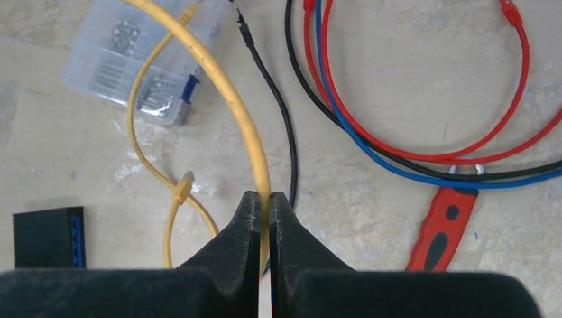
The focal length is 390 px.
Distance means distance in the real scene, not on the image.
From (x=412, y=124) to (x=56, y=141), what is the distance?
391 millimetres

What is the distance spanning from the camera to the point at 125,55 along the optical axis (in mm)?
397

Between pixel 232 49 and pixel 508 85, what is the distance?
0.282 metres

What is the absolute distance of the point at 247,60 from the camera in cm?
42.1

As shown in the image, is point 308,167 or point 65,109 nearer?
point 308,167

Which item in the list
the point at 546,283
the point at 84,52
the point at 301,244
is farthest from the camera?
the point at 84,52

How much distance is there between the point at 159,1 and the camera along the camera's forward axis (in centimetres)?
40.0

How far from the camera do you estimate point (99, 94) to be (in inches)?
15.56

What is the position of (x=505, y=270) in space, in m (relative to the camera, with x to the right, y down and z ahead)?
(0.208, 0.103, 0.366)

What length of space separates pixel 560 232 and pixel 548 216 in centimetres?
1.7

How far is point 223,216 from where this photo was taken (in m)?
0.406

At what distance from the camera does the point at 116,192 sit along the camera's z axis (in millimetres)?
423

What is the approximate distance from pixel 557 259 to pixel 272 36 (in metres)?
0.350

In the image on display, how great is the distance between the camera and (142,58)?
395mm

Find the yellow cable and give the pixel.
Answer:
(227, 94)

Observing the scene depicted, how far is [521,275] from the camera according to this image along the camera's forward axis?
0.364 meters

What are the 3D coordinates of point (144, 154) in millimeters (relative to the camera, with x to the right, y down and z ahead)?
(-147, -5, 418)

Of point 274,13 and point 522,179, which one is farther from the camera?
point 274,13
